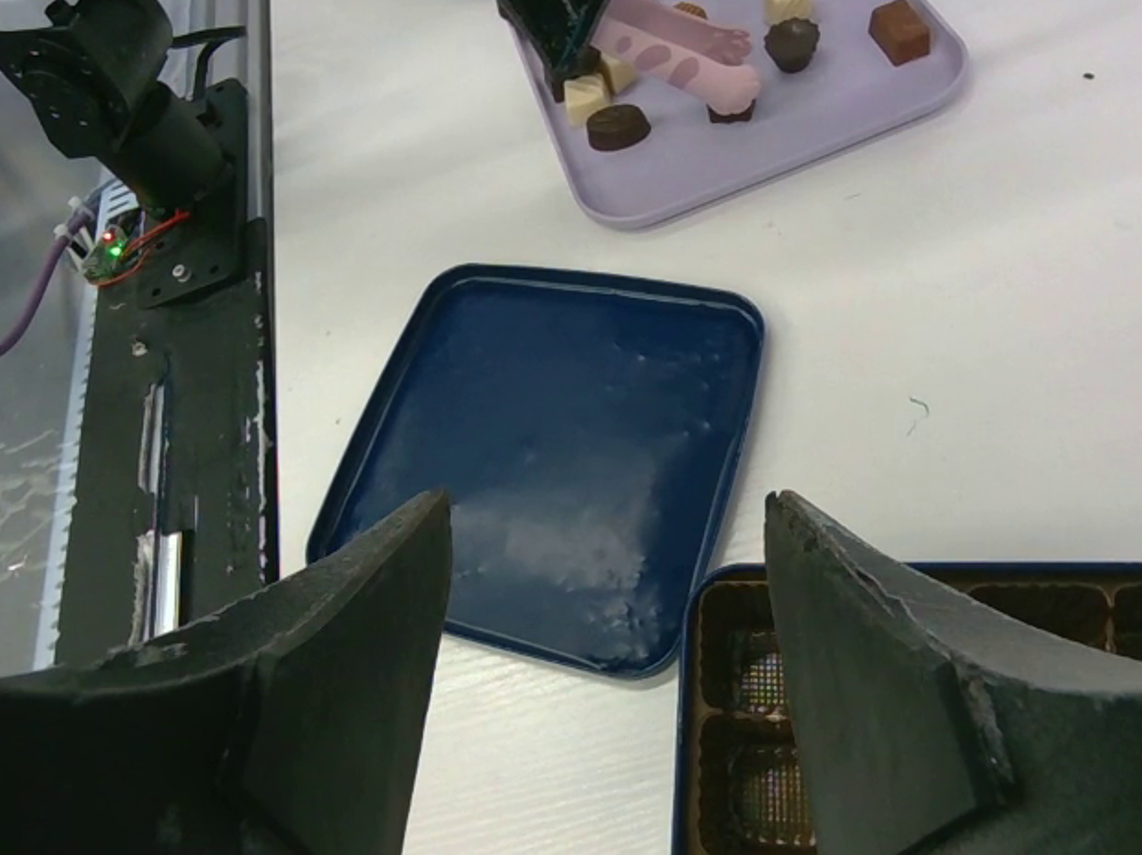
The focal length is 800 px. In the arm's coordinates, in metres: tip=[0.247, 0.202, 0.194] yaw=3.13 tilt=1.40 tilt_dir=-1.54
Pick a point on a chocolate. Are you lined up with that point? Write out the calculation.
Chocolate: at (615, 127)
Going straight down, the gripper lands at: (698, 657)
Error right in the image ≈ -0.037 m
Error up in the image ≈ 0.300 m
Image right, in the arm's axes = (cos(yaw), sin(yaw)) = (cos(3.13), sin(3.13)) = (-1.000, 0.012)
Image up, in the arm's axes = (-sin(yaw), cos(yaw)) = (-0.012, -1.000)
Move = error right · image right + error up · image up = -0.037 · (-1.000, 0.012) + 0.300 · (-0.012, -1.000) = (0.033, -0.300) m
Target = tip + move = (0.247, 0.202) + (0.033, -0.300) = (0.280, -0.098) m
Length of the move = √(0.033² + (-0.300)²) = 0.302 m
Lined up (within 0.02 m)? 0.302 ≥ 0.02, so no
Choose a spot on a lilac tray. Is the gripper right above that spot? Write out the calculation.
Lilac tray: at (832, 105)
Going straight down, the gripper lands at: (698, 657)
Error right in the image ≈ 0.082 m
Error up in the image ≈ 0.299 m
Image right, in the arm's axes = (cos(yaw), sin(yaw)) = (cos(3.13), sin(3.13)) = (-1.000, 0.012)
Image up, in the arm's axes = (-sin(yaw), cos(yaw)) = (-0.012, -1.000)
Move = error right · image right + error up · image up = 0.082 · (-1.000, 0.012) + 0.299 · (-0.012, -1.000) = (-0.086, -0.298) m
Target = tip + move = (0.247, 0.202) + (-0.086, -0.298) = (0.161, -0.096) m
Length of the move = √((-0.086)² + (-0.298)²) = 0.310 m
Lined up (within 0.02 m)? 0.310 ≥ 0.02, so no
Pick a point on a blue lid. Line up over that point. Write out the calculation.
Blue lid: at (561, 403)
Going straight down, the gripper lands at: (698, 657)
Error right in the image ≈ -0.067 m
Error up in the image ≈ 0.133 m
Image right, in the arm's axes = (cos(yaw), sin(yaw)) = (cos(3.13), sin(3.13)) = (-1.000, 0.012)
Image up, in the arm's axes = (-sin(yaw), cos(yaw)) = (-0.012, -1.000)
Move = error right · image right + error up · image up = -0.067 · (-1.000, 0.012) + 0.133 · (-0.012, -1.000) = (0.065, -0.134) m
Target = tip + move = (0.247, 0.202) + (0.065, -0.134) = (0.312, 0.068) m
Length of the move = √(0.065² + (-0.134)²) = 0.149 m
Lined up before moving (within 0.02 m)? 0.149 ≥ 0.02, so no
